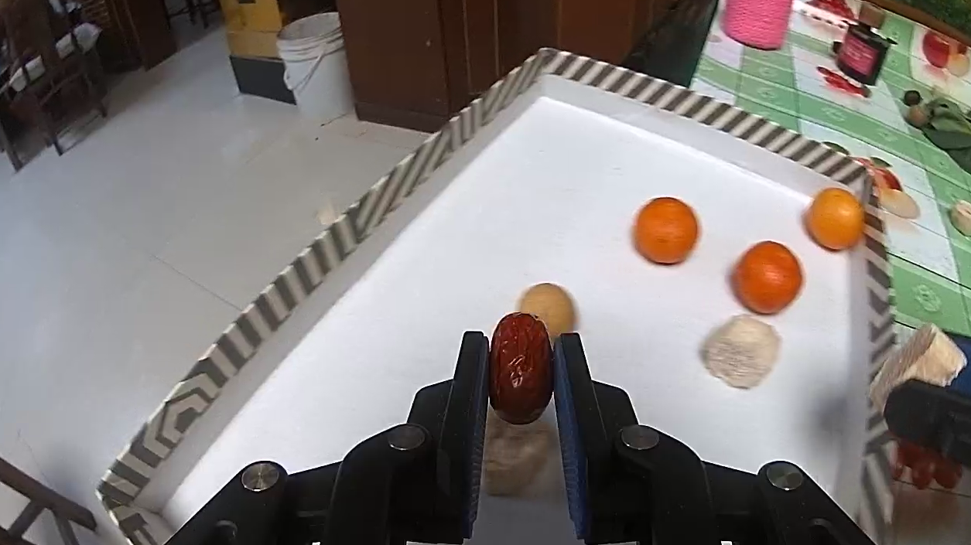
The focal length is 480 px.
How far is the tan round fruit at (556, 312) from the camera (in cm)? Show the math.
True span: about 2.3 cm
Endpoints: (528, 289), (574, 328)
Span in the image = sqrt((574 - 528)^2 + (328 - 289)^2) = 60 px
Distance from the camera = focal length * true span / span in the image = 480 * 2.3 / 60 = 18.4 cm
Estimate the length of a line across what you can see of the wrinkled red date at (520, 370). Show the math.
True span: about 2.8 cm
Endpoints: (520, 313), (520, 424)
Span in the image = 424 - 313 = 111 px
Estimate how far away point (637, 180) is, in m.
0.26
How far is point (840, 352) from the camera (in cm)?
18.0
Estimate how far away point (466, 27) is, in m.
1.37
